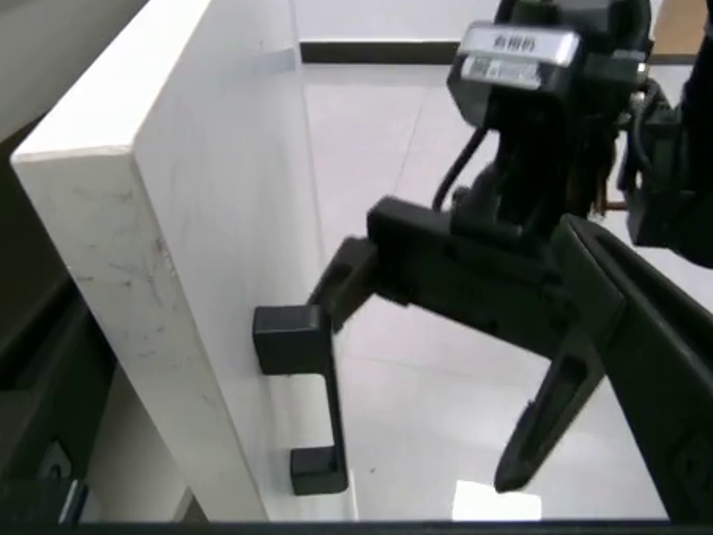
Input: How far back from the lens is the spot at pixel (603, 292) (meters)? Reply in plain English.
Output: The depth is 0.112 m.
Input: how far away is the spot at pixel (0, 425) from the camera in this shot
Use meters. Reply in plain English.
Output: Close to 0.072 m.
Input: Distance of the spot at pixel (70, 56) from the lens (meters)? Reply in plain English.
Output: The camera is 0.255 m from the spot at pixel (70, 56).
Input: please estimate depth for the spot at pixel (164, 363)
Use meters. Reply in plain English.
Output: It's about 0.100 m away.
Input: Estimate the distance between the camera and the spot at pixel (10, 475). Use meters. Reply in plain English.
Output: Roughly 0.067 m.
